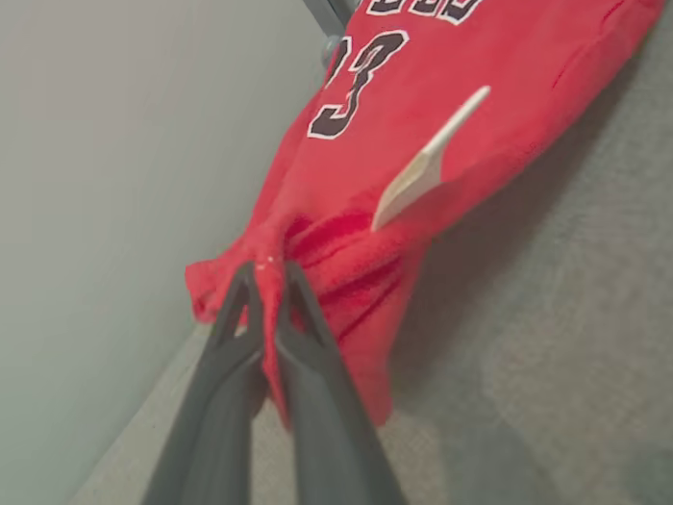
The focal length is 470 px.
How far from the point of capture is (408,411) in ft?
0.638

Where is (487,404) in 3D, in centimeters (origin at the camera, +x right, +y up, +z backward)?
(5.4, -5.5, -18.0)

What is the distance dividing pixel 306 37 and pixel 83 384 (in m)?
0.453

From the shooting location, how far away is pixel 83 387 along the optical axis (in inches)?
18.88

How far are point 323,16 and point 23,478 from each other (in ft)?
1.995

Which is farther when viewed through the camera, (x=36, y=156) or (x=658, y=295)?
(x=36, y=156)

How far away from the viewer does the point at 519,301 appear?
19.2 cm

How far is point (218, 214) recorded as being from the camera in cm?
51.7

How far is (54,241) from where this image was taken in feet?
1.340

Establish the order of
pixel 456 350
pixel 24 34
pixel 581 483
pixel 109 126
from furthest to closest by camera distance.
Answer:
1. pixel 109 126
2. pixel 24 34
3. pixel 456 350
4. pixel 581 483

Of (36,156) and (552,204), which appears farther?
(36,156)

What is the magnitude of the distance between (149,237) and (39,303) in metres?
0.122

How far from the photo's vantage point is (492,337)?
191mm

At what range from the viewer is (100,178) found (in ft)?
1.369

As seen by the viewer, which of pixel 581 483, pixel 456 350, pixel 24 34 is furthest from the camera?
pixel 24 34

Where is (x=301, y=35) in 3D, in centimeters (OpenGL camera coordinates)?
(-3.9, 24.2, -51.3)

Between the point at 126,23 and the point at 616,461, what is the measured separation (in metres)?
0.445

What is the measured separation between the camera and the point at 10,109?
0.349 m

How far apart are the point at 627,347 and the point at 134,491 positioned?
0.868ft

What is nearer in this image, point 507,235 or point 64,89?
point 507,235

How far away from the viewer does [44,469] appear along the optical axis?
48.4 cm

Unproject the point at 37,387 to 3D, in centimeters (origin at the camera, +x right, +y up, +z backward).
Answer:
(-30.4, -13.8, -44.5)

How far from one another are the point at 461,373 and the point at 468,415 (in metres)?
0.016
